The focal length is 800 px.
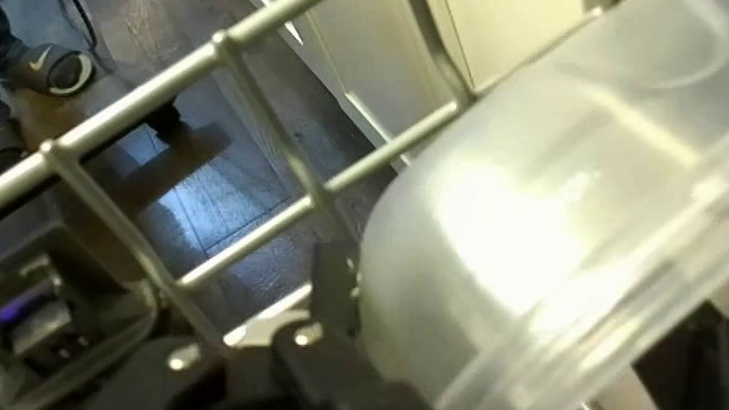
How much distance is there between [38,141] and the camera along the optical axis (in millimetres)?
1532

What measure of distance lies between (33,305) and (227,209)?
106.3 cm

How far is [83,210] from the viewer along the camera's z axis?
1317 millimetres

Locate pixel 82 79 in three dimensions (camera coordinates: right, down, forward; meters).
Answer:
(-0.570, -0.252, 1.595)

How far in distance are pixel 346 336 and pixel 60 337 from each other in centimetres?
7.7

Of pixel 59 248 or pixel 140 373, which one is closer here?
pixel 140 373

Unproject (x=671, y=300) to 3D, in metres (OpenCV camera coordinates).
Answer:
(0.045, 0.014, 0.119)

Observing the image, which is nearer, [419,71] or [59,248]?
[59,248]

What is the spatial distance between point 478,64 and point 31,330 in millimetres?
355

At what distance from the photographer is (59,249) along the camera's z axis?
16.6cm

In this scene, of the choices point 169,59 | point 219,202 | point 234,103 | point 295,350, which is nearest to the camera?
point 295,350

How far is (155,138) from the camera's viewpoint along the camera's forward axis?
140.2 centimetres

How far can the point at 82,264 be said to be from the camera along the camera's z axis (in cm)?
17.1

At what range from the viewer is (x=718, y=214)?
11.8cm

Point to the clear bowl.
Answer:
(653,144)

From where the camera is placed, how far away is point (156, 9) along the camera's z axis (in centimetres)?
170.2

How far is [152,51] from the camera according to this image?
1.59m

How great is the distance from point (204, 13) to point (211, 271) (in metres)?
1.52
